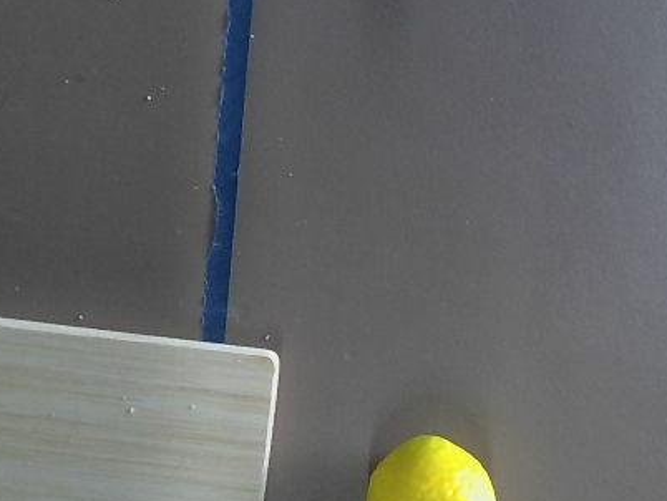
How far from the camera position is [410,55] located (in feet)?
1.066

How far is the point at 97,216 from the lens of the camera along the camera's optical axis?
12.95 inches

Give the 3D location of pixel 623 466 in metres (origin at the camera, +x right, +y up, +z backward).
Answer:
(0.126, -0.094, -0.324)

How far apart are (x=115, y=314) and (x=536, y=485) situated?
195 mm

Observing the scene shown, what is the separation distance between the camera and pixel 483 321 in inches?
12.80

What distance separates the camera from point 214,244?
328mm

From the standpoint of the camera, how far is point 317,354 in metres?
0.327

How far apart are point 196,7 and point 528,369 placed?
0.207m

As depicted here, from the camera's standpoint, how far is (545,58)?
1.062ft

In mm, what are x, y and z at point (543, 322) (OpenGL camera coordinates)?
(90, -31, -325)

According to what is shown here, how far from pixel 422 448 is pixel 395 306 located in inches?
2.41

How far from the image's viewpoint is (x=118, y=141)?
329 mm

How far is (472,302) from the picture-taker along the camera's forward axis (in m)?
0.325

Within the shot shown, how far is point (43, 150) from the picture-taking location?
32.9 cm

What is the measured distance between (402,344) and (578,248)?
0.282 feet

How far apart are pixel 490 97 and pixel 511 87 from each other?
10mm

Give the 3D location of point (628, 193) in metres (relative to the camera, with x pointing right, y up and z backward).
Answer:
(0.126, 0.025, -0.323)

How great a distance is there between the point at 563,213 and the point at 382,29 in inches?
4.30
